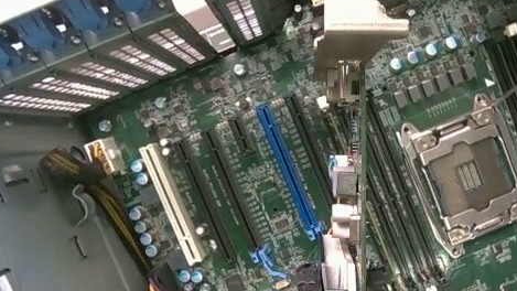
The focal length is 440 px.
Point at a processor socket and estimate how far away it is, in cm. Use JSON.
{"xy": [467, 171], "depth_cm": 30.4}
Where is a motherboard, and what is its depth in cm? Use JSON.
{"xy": [487, 213], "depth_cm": 30.5}
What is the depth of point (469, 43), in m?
0.302
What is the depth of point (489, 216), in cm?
30.5
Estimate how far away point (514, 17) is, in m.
0.302
